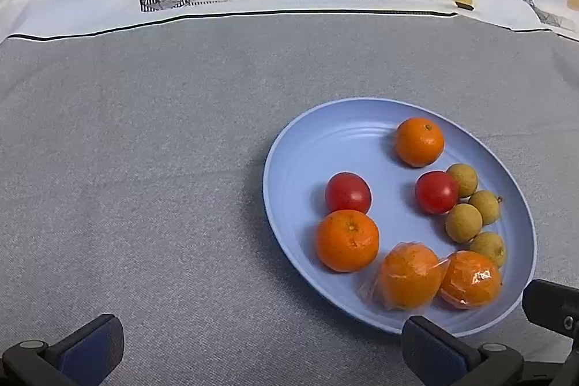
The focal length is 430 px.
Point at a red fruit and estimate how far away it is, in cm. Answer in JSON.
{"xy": [345, 193], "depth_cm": 27.8}
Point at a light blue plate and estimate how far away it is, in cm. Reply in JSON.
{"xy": [352, 132], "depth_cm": 33.7}
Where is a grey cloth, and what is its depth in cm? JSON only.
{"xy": [41, 187], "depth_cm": 28.1}
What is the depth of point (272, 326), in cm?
24.4
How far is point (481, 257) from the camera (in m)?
0.25
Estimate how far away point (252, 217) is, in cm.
28.9
